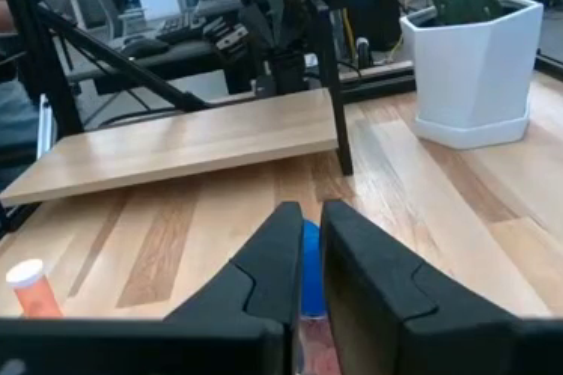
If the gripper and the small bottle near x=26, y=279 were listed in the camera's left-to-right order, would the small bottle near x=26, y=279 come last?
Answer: No
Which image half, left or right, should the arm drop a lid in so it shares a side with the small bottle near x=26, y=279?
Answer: Left
